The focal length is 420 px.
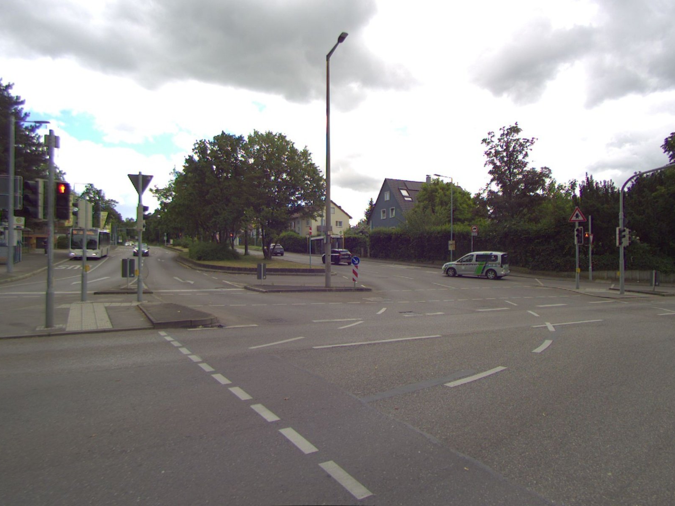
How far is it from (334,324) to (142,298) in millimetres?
7479

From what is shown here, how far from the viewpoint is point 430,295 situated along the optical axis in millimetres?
17323

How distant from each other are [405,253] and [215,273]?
26.6 meters

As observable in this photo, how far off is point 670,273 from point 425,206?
21.4m

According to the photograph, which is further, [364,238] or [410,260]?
[364,238]

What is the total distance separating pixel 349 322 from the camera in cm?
1000

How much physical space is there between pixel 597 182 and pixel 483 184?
350 inches

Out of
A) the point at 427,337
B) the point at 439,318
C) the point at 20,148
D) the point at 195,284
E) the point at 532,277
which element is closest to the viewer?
the point at 427,337

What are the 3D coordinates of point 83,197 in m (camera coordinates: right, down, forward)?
(-8.27, -1.75, 13.28)

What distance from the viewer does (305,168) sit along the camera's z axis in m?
37.1

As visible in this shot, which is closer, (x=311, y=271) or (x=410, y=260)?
(x=311, y=271)

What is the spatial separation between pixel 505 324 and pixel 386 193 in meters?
52.0

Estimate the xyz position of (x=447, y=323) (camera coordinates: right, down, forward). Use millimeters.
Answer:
(2620, 1624, 9980)

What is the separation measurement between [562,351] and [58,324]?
32.7 ft

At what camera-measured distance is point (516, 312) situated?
1237 cm

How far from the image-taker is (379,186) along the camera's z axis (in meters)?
61.9

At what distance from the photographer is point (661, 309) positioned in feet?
44.4

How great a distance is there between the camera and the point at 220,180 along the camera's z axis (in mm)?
37489

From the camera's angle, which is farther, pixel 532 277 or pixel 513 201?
pixel 513 201

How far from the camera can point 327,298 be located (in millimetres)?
15006

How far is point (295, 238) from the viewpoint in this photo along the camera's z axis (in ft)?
253

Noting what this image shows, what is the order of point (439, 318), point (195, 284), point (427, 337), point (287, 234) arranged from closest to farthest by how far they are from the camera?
point (427, 337) → point (439, 318) → point (195, 284) → point (287, 234)

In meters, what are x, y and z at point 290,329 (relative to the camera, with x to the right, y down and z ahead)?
(-1.03, 1.59, 8.97)
